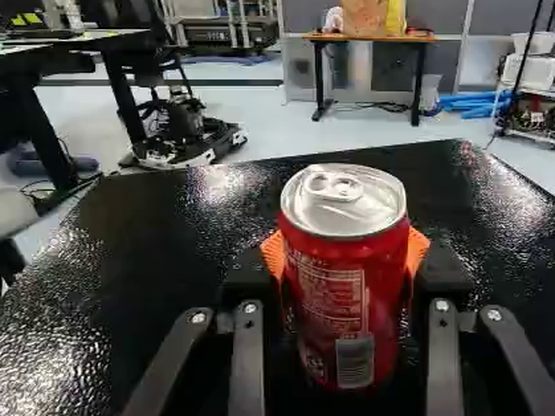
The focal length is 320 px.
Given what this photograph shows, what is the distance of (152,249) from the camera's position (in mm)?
280

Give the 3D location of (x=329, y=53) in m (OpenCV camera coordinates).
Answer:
(0.485, -1.498, 2.925)

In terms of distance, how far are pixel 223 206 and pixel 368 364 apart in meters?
0.207

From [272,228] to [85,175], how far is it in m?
2.218

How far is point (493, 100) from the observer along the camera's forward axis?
2524 mm

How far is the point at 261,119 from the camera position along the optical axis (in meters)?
2.916

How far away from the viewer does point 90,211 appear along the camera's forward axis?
0.337m

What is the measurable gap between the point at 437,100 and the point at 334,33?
114.0cm

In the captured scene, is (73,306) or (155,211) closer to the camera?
(73,306)

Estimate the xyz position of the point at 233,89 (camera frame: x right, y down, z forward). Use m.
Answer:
(-0.522, -1.444, 3.927)

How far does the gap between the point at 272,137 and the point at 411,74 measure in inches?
57.63

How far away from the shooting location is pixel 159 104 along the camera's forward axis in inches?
112.26

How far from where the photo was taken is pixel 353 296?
134 millimetres

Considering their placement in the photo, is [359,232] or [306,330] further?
[306,330]

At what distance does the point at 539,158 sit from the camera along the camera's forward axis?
1883 millimetres

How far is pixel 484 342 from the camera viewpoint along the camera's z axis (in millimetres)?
108

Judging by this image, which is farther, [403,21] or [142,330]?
[403,21]
